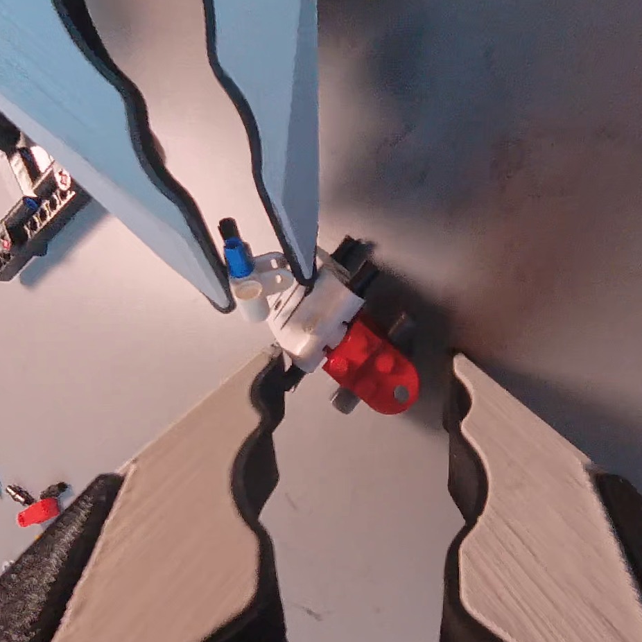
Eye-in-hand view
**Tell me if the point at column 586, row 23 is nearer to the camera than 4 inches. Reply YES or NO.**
NO

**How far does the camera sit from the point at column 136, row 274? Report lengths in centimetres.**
23.6 centimetres

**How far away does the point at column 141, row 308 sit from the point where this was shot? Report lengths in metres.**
0.233 metres

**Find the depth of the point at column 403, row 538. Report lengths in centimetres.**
15.8 centimetres

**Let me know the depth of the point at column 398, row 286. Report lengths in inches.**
6.5 inches

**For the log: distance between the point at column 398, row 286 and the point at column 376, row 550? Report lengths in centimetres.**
8.1 centimetres

